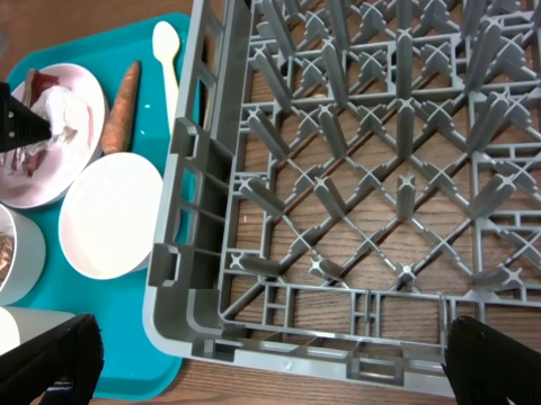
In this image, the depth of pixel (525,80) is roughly 28.5 centimeters.
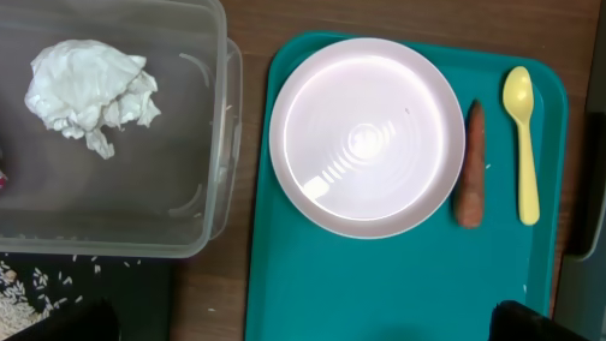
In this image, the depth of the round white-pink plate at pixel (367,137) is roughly 38.2 centimeters.
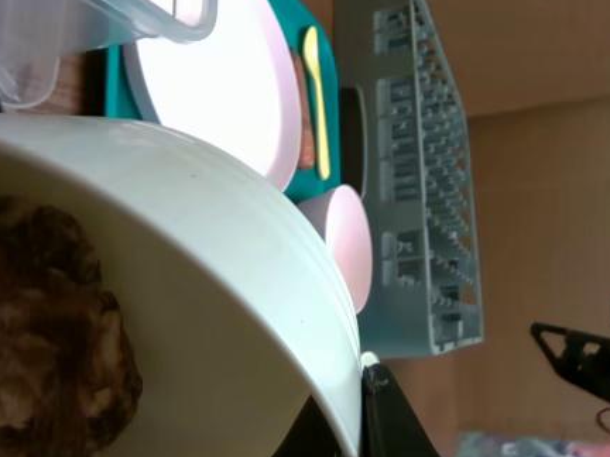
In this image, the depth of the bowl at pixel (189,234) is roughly 6.9 centimeters.
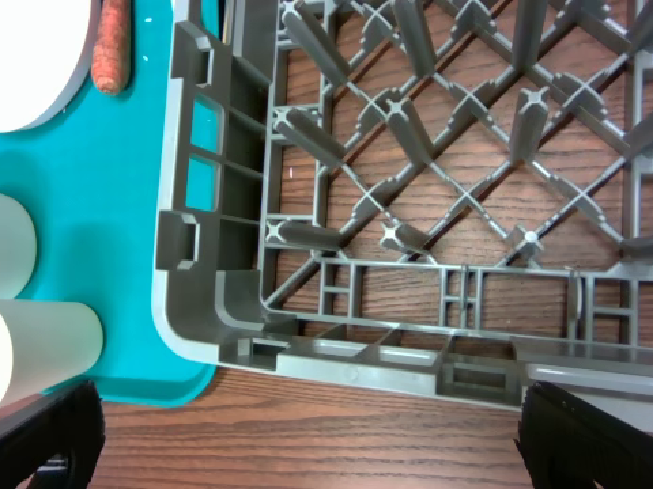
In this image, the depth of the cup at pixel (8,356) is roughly 26.6 centimeters.
